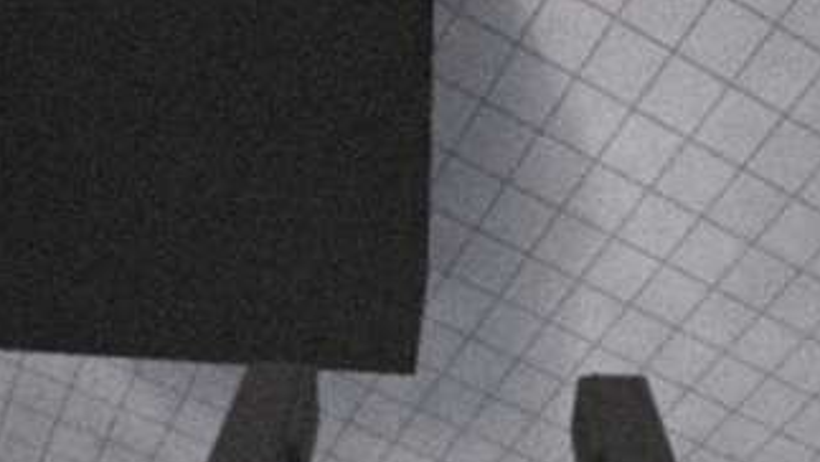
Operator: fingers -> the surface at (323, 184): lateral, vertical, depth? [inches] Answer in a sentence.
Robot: In the end effector's own frame, reaching the surface at (323, 184) takes a move of 1.1 inches left, 0.2 inches up and 2.4 inches forward.
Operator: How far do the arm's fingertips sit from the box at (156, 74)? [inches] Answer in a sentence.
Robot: From the end effector fingertips to the box it is 3.7 inches.
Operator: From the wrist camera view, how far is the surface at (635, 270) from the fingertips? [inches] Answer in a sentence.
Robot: The straight-line distance between the gripper tips and the surface at (635, 270) is 5.0 inches.
